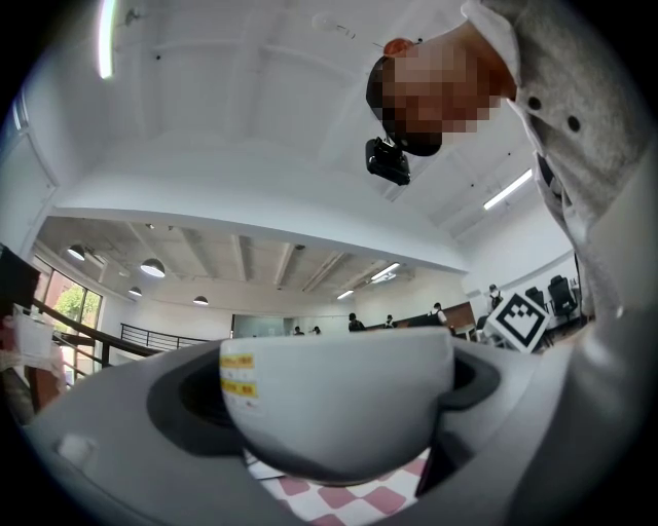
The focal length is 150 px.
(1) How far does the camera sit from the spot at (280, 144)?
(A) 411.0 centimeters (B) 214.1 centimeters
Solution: (B)
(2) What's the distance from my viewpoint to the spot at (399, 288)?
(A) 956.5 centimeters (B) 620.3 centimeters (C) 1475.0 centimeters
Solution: (B)
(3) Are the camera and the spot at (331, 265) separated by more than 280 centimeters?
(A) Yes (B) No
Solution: (A)
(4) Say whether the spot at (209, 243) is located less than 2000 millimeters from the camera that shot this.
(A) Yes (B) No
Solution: (B)
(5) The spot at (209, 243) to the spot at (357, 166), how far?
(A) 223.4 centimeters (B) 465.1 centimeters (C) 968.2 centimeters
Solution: (B)
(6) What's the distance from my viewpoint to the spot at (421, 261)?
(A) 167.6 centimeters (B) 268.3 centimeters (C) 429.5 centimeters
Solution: (B)
